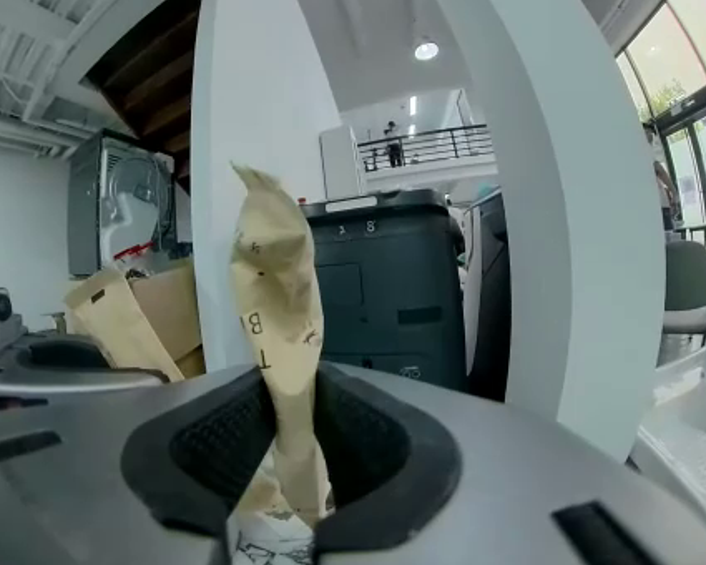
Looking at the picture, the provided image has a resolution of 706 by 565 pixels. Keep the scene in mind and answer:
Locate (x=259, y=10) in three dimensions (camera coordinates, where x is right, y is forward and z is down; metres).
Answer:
(-0.440, 0.837, -1.515)

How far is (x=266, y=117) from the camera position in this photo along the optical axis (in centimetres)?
94.9

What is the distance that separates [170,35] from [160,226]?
4.160ft

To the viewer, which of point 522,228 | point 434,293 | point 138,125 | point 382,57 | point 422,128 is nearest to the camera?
point 522,228

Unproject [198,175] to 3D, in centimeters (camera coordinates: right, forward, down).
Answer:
(-47.1, 62.5, -32.5)

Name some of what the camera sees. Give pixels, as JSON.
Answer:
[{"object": "printed tan packet", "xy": [268, 291]}]

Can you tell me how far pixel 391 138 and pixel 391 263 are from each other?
5.563m

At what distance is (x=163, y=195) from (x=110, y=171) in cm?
38.4

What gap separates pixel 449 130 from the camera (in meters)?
4.952

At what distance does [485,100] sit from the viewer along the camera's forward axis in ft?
1.460

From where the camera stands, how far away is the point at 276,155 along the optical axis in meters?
1.052

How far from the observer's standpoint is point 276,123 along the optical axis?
106.1 cm

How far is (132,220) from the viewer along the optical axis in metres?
1.016

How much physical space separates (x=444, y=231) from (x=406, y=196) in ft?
0.546

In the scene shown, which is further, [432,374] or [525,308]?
[432,374]

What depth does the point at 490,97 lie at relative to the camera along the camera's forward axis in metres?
0.414

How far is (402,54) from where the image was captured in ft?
12.617

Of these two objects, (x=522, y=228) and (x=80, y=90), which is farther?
(x=80, y=90)
